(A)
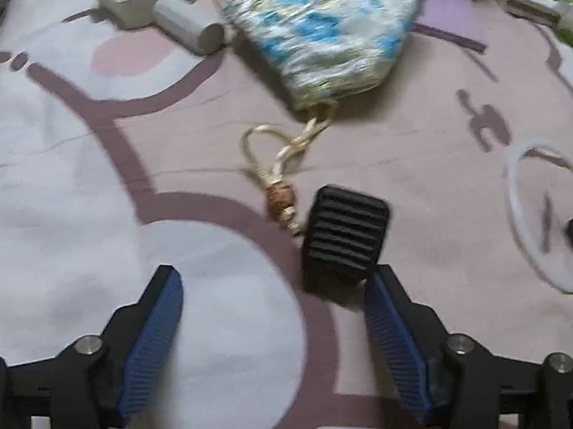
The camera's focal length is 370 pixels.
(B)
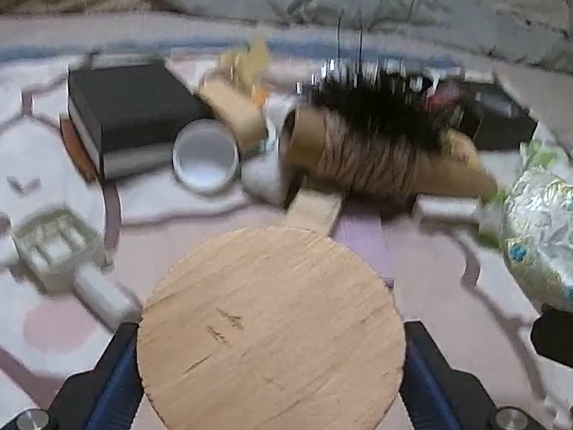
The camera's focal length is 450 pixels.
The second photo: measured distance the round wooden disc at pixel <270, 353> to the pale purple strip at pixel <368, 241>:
242 millimetres.
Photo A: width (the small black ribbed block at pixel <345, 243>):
25 millimetres.
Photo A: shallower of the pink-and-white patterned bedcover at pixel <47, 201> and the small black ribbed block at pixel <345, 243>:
The small black ribbed block.
